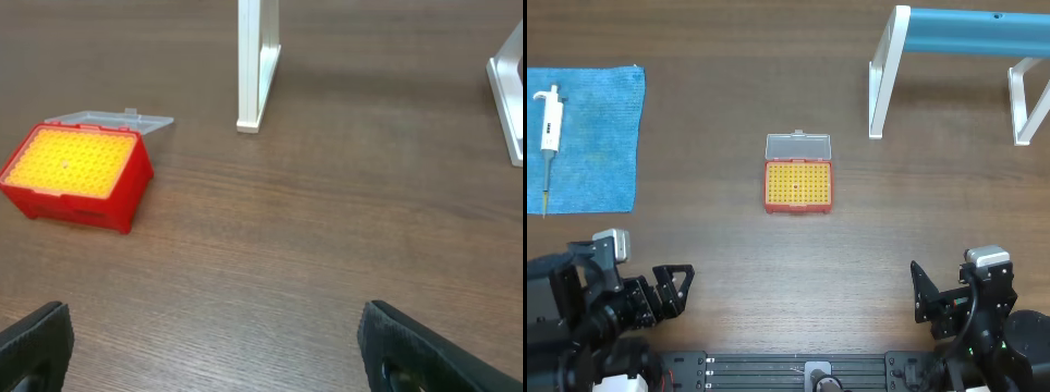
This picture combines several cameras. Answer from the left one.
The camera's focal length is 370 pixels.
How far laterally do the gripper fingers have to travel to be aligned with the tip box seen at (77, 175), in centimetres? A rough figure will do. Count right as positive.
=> -13
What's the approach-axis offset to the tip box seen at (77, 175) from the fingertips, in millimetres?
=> 233
